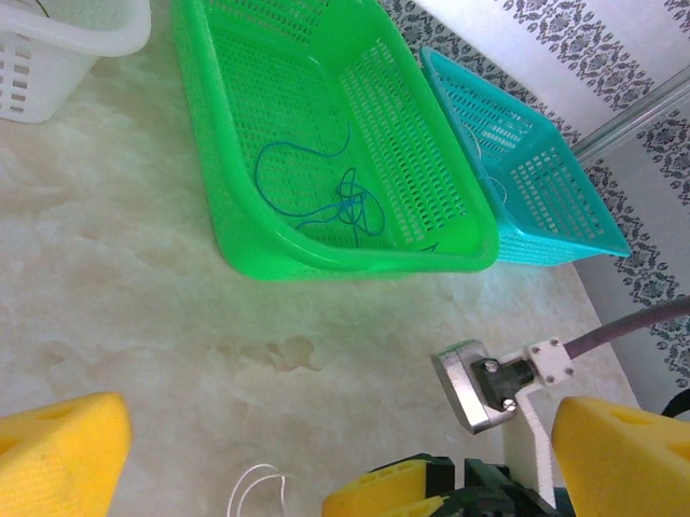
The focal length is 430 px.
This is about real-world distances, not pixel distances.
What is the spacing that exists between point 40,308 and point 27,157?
0.102m

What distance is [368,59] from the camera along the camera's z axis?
0.494 metres

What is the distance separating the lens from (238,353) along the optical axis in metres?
0.283

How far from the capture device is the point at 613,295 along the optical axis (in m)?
0.750

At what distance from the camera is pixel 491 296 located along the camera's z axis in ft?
1.685

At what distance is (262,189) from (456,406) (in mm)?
243

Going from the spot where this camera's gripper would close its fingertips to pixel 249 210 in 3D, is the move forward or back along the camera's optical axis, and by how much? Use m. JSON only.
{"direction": "forward", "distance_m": 0.128}

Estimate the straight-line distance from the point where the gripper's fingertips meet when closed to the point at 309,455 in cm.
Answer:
20.7

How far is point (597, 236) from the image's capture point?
2.050 ft

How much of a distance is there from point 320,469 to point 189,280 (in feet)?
0.501

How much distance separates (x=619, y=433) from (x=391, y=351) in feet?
0.978

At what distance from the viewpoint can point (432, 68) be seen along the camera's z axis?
0.467 m

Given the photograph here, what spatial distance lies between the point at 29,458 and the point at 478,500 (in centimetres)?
16.1

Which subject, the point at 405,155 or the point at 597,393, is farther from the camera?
the point at 597,393

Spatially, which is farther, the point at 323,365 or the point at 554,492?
the point at 323,365

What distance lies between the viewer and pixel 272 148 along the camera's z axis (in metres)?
0.399

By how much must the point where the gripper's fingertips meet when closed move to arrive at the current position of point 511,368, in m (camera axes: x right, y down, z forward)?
(0.080, 0.015, 0.102)

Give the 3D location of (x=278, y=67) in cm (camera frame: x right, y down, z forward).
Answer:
(-6.6, -21.9, 47.4)

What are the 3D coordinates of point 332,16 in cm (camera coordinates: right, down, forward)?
(-0.6, -28.5, 48.9)

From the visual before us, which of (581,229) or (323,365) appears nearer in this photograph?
(323,365)

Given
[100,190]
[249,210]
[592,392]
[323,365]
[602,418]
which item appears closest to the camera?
[602,418]

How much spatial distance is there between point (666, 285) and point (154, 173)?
2.559 ft

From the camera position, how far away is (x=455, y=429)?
368 millimetres

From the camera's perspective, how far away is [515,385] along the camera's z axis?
7.63 inches

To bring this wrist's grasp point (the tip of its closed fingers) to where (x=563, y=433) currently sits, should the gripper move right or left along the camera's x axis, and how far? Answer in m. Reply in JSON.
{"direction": "right", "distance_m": 0.048}

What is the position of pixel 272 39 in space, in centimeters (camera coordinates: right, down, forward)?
(-7.5, -25.5, 48.2)

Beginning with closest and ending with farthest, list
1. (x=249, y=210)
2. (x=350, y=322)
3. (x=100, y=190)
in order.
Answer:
(x=249, y=210) < (x=100, y=190) < (x=350, y=322)
